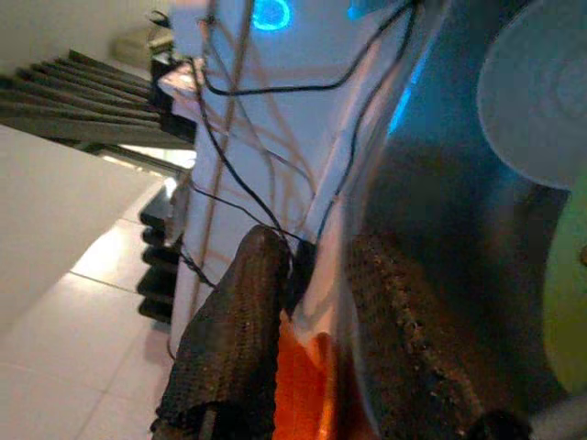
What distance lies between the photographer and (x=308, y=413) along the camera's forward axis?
27.9 centimetres

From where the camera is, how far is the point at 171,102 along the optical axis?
0.587 metres

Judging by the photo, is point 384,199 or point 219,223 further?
point 219,223

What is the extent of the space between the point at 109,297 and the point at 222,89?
0.820m

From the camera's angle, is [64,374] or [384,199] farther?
[64,374]

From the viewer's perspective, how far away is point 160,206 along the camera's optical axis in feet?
2.491

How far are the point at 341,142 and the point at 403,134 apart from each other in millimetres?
139

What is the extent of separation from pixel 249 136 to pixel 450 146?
28.5cm

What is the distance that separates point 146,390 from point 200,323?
101.1cm

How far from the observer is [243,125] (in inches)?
21.25

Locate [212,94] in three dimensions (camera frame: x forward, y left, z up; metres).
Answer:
(0.502, 0.111, 0.169)

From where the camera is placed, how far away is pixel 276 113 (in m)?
0.530

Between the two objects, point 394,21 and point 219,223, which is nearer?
point 394,21

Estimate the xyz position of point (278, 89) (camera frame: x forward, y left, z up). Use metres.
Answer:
(0.496, 0.020, 0.175)

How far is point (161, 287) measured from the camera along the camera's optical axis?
2.945 ft

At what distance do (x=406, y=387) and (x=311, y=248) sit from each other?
57.6 centimetres

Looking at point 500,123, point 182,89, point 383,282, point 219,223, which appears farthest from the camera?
point 219,223

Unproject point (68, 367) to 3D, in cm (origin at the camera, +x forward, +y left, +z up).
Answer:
(91.2, 56.3, -37.5)

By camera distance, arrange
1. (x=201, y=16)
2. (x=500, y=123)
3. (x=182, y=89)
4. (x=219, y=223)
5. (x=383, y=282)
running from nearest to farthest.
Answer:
(x=383, y=282), (x=500, y=123), (x=201, y=16), (x=182, y=89), (x=219, y=223)

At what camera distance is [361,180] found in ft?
1.556

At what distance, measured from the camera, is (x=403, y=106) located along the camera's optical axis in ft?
1.374

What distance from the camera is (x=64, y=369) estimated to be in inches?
35.65

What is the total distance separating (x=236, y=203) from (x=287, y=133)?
0.160 meters
